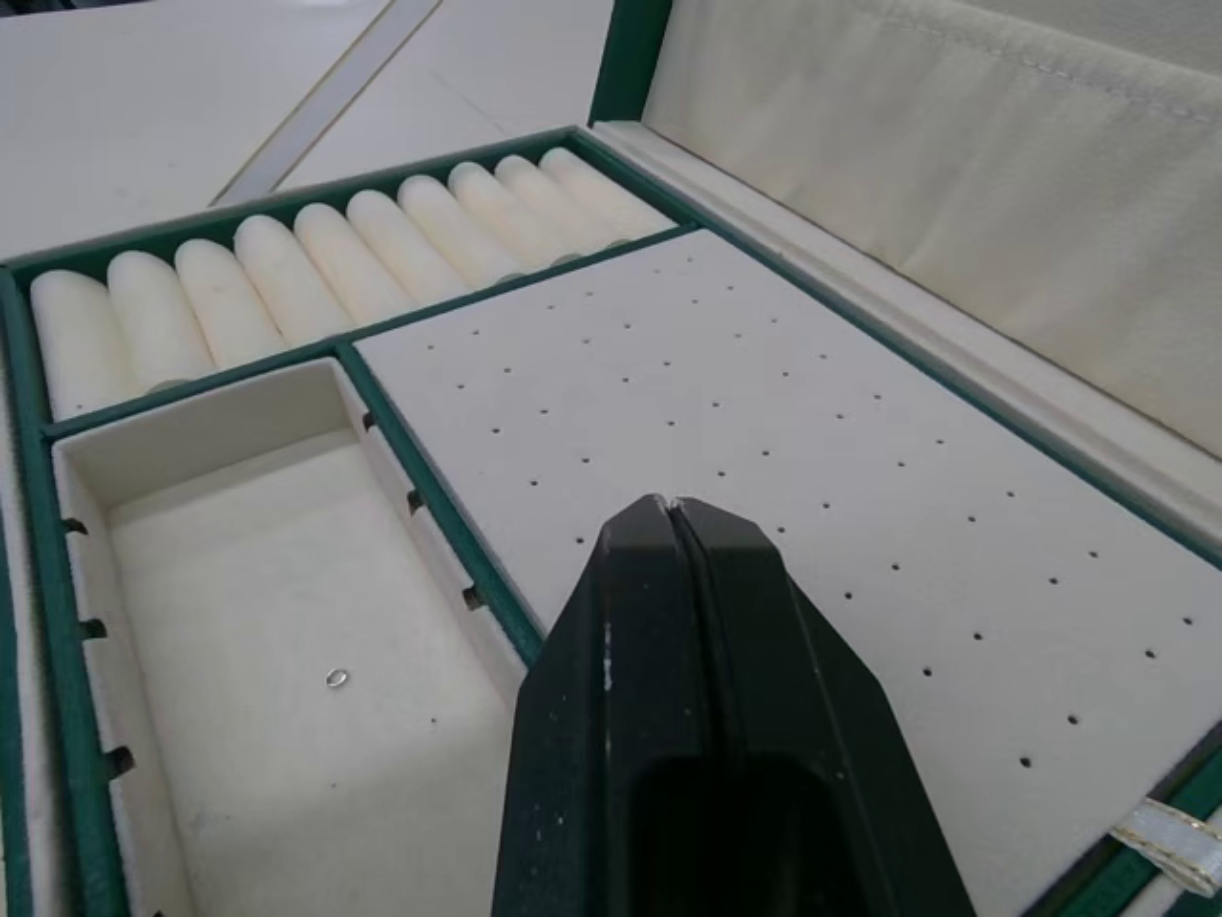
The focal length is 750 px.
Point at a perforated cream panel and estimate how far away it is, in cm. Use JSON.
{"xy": [802, 459], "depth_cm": 12.1}
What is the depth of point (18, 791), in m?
0.083
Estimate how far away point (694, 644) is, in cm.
6.5
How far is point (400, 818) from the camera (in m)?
0.094
